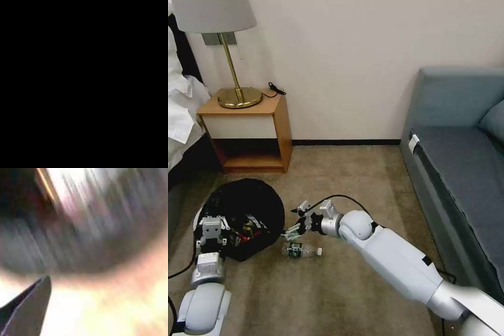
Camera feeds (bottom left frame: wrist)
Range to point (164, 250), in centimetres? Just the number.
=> 43.4
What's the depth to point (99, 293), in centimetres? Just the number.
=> 42.7
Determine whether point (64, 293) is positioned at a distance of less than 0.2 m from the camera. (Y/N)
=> N
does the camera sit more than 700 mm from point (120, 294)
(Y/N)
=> N
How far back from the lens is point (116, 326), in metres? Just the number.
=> 0.392
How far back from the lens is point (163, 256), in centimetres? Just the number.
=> 42.8
